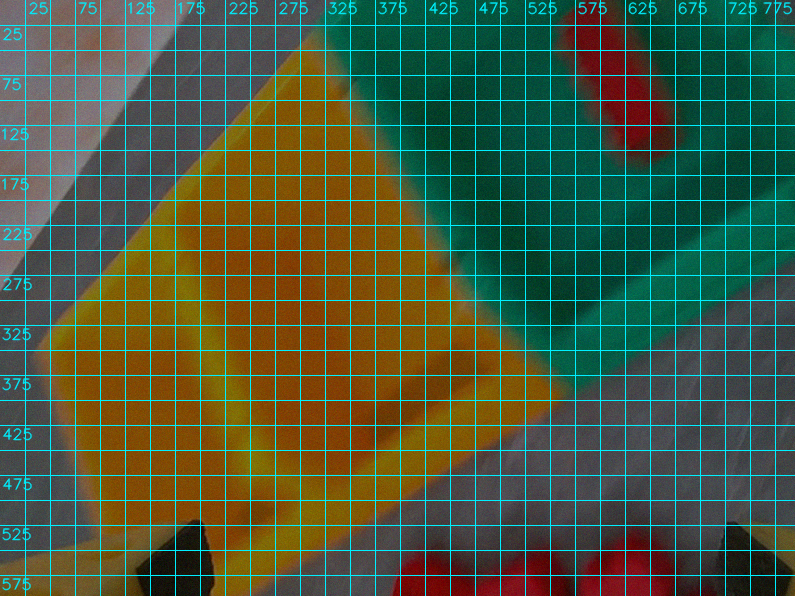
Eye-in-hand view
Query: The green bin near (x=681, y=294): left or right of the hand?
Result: right
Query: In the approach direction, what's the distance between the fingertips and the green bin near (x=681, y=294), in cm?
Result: 13
